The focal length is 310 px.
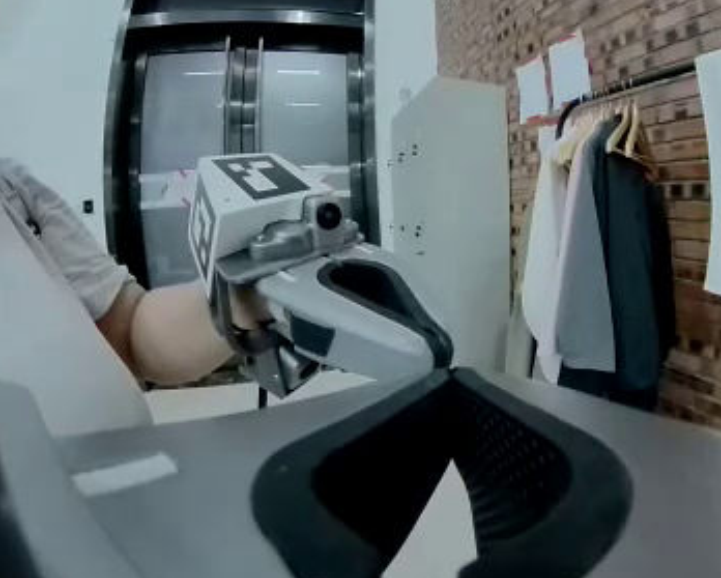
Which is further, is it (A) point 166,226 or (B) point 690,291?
(A) point 166,226

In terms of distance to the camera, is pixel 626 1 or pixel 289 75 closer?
pixel 626 1

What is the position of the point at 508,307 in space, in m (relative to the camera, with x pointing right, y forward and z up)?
(0.794, 1.602, -0.127)

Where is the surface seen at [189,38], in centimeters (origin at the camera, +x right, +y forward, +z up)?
(-147.5, 195.2, 179.8)

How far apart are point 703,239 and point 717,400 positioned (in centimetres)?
51.5

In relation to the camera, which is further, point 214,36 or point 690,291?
point 214,36

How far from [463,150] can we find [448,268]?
1.943ft

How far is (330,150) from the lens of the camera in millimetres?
2349

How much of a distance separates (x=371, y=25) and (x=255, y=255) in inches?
103.85

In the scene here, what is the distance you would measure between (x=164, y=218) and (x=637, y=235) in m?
2.825

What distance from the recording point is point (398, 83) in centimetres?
210.2

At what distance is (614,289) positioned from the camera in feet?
1.645

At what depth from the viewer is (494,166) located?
139.5 centimetres

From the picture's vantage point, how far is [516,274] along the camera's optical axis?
1559mm

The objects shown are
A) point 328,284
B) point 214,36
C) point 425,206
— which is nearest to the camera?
point 328,284

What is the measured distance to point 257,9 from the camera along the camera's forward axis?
1862 mm

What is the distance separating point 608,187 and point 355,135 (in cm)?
219.3

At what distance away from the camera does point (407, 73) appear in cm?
208.4

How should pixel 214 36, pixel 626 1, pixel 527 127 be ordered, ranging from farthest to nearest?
1. pixel 214 36
2. pixel 527 127
3. pixel 626 1

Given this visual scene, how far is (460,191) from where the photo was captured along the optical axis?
1404 mm

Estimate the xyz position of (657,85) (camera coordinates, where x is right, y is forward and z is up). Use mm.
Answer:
(871, 529, 591)

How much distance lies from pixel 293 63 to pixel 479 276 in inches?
84.64

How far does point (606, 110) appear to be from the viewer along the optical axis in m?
0.571
